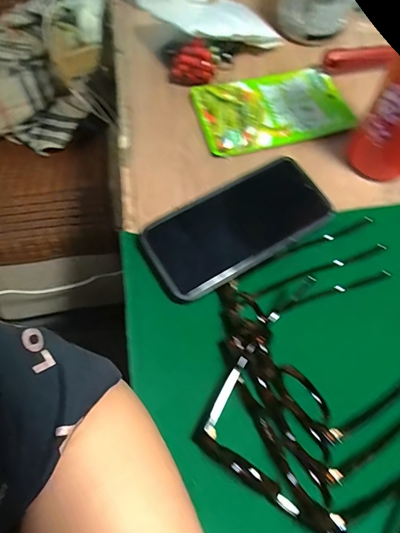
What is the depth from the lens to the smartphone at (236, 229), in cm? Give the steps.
Edge pixels: (155, 269), (312, 180)
Real span parallel to the image plane ~ 16.3 cm
Span in the image = sqrt((312 - 155)**2 + (269 - 180)**2) = 180 px
Focal length ~ 370 px
Depth = focal length * real span / span in the image = 370 * 16.3 / 180 = 33.5 cm
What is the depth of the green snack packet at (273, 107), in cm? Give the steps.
Edge pixels: (199, 124), (343, 98)
Real span parallel to the image plane ~ 16.1 cm
Span in the image = sqrt((343 - 199)**2 + (124 - 98)**2) = 146 px
Depth = focal length * real span / span in the image = 370 * 16.1 / 146 = 40.8 cm
